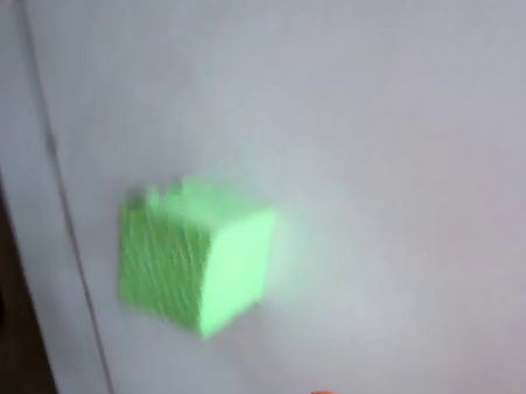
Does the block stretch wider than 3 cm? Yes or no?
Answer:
Yes
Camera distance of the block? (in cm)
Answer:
9.5
